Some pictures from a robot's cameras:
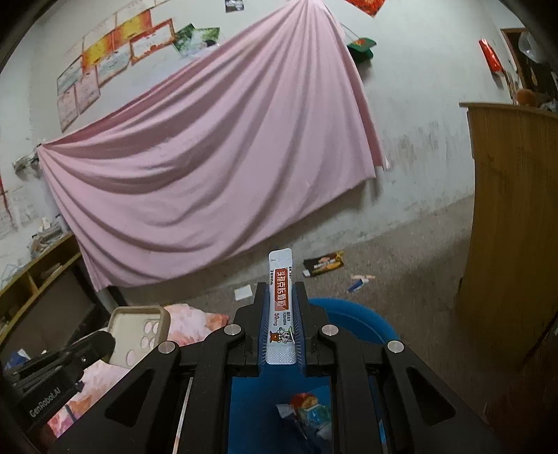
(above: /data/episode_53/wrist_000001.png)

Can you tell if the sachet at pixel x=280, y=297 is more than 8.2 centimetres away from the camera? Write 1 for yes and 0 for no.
1
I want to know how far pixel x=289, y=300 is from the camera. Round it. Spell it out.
Eleven centimetres.
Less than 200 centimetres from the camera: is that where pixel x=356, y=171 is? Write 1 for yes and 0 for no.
1
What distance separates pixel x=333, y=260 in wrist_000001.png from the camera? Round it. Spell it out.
One hundred sixteen centimetres.
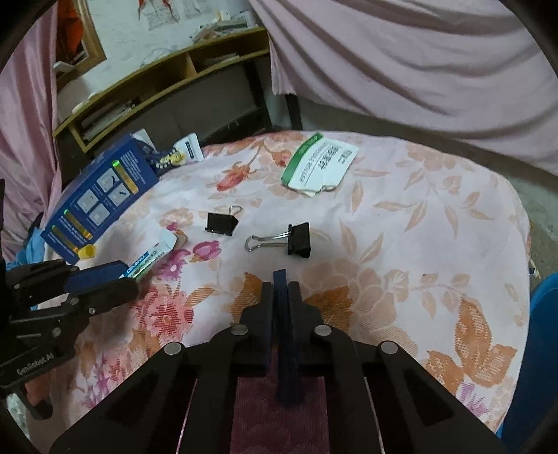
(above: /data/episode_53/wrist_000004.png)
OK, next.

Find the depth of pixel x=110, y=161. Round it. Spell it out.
Nineteen centimetres.
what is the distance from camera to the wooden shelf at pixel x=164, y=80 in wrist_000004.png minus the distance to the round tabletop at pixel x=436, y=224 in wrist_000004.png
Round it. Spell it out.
Fifty-nine centimetres.
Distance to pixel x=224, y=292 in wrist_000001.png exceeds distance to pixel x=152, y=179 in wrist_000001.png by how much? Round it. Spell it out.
Twenty-nine centimetres.
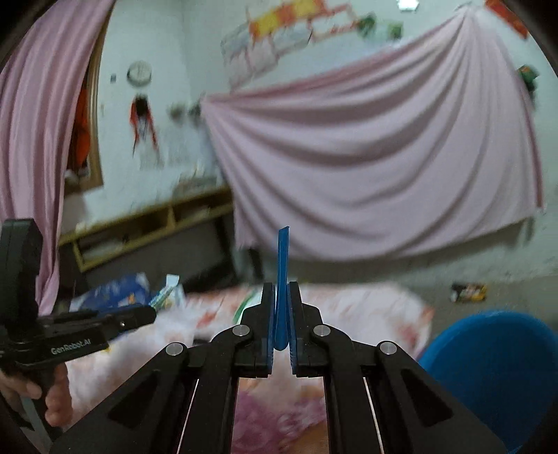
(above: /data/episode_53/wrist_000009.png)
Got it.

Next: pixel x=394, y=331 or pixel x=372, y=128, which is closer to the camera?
Pixel x=394, y=331.
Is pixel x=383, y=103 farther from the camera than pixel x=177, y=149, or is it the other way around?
Pixel x=177, y=149.
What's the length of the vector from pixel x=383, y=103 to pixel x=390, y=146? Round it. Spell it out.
Twenty-one centimetres.
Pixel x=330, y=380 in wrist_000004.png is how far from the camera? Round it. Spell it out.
Six centimetres.
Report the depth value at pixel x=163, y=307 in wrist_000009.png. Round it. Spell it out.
Thirty-nine centimetres.
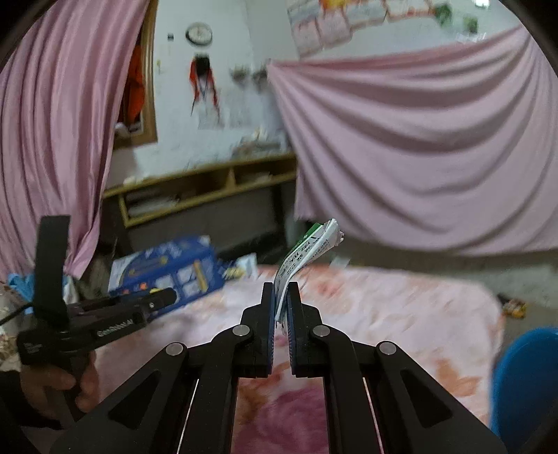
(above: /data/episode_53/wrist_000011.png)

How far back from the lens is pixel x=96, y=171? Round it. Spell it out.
Sixty-six centimetres.
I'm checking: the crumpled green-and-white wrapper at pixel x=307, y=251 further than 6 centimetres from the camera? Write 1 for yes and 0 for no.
1
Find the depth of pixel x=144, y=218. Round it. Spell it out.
Seventy-one centimetres.
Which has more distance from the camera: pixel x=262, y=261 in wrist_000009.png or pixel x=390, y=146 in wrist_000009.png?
Pixel x=262, y=261 in wrist_000009.png.
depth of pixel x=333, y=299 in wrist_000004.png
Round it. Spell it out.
Twelve centimetres.
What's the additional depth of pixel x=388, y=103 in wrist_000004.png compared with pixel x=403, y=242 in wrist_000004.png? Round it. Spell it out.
Fifty-five centimetres.
